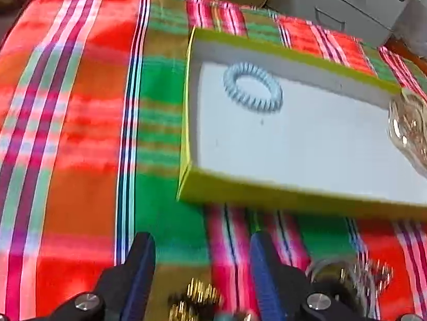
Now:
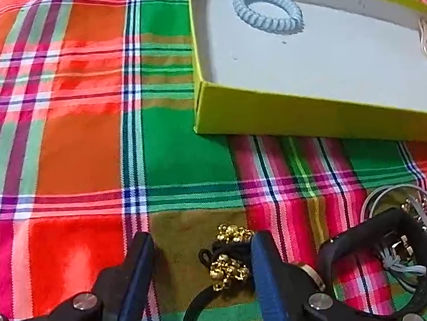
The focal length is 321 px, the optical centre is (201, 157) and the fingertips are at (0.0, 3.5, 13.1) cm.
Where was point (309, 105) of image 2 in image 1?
[273, 189]
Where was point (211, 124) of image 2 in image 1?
[191, 195]
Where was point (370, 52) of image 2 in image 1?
[337, 134]
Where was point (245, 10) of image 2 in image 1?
[233, 86]
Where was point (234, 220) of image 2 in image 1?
[200, 276]
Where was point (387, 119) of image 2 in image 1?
[339, 202]
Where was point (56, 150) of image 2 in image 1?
[61, 198]
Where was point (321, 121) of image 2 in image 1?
[282, 199]
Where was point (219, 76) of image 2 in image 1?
[202, 150]
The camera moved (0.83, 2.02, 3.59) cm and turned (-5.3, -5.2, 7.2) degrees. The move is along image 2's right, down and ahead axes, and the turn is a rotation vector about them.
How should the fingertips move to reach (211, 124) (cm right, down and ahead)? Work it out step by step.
Same point in image 1: (191, 195)
Lens distortion: small
Corrected for the turn = (191, 195) rotated by (5.3, 5.2, -7.2) degrees = (223, 164)
Shift in y = 164 - 124 = 40 px
Pixels from centre = 164 - 157 = 7 px
Depth = (focal length × move down - pixels from centre × move ahead) / shift = (321 × 2.02 - 7 × 3.59) / 40 = (648.42 - 25.13) / 40 = 623.29 / 40 = 15.6 cm
Right of the camera = (x - centre x) × depth / focal length = (211 - 201) × 15.6 / 321 = 0.5 cm
Down from the camera = (y - centre y) × depth / focal length = (124 - 157) × 15.6 / 321 = -1.6 cm
Offset = (right, down, depth) - fingertips = (0.5, -1.6, 15.6) - (0.0, 3.5, 13.1) = (0.5, -5.1, 2.5) cm
Would the fingertips close on that exact spot? no
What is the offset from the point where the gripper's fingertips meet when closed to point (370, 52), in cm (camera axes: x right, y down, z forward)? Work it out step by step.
Same point in image 1: (337, 134)
Lens distortion: too large to triangulate
Depth by eye ≈ 21.8 cm
Right of the camera ≈ 13.3 cm
Down from the camera ≈ -8.3 cm
Offset = (right, down, depth) - fingertips = (13.3, -8.3, 21.8) - (0.0, 3.5, 13.1) = (13.3, -11.8, 8.7) cm
Would the fingertips close on that exact spot? no
